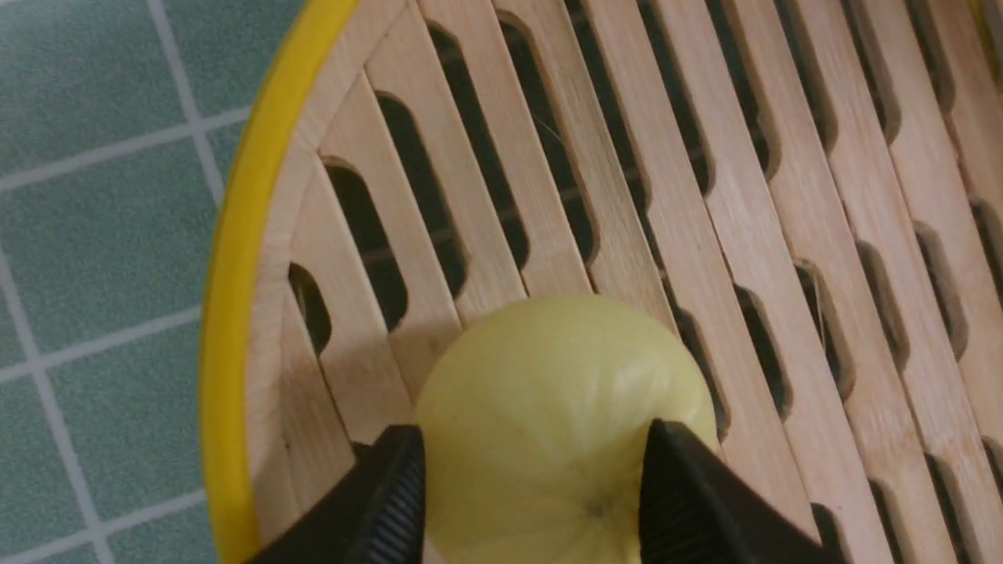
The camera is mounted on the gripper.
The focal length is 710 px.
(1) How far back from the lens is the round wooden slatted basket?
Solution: Approx. 147 millimeters.
